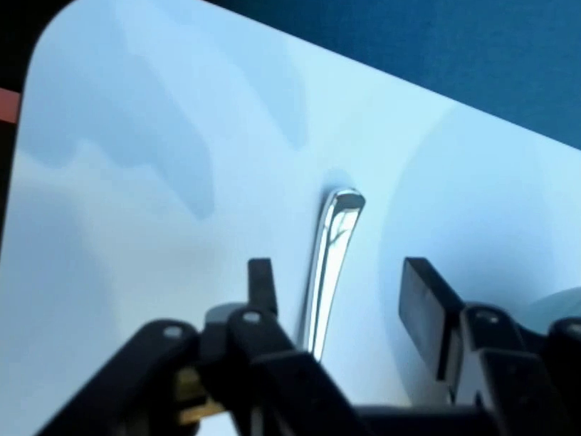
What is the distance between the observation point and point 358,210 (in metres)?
0.23

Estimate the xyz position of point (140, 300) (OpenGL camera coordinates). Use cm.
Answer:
(-5.3, -2.9, -17.9)

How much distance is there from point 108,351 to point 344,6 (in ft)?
1.17

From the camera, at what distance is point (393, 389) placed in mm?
252

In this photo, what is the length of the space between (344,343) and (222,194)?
90 millimetres

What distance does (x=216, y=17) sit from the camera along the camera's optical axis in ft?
0.60

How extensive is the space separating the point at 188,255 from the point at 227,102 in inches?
2.25

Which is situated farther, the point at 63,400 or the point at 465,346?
the point at 63,400

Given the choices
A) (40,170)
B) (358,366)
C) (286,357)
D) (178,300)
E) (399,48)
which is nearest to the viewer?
(286,357)

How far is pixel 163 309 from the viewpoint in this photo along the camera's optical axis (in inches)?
7.26

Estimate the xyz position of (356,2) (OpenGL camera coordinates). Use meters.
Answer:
(0.053, 0.176, -0.440)

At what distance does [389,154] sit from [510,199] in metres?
0.09

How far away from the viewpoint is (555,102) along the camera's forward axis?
22.75 inches

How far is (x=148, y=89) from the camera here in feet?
0.56

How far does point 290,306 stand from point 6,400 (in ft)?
0.36

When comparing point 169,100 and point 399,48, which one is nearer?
point 169,100

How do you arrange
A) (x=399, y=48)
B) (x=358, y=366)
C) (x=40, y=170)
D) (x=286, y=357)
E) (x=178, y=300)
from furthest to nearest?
(x=399, y=48), (x=358, y=366), (x=178, y=300), (x=40, y=170), (x=286, y=357)

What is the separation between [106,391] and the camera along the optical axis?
0.10 metres

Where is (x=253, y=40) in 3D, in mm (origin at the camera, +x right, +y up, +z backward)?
(-14, 64, -191)

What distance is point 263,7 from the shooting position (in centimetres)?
43.3

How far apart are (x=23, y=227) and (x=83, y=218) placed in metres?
0.02

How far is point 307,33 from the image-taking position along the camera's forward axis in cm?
43.3

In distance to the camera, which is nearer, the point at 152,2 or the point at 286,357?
the point at 286,357
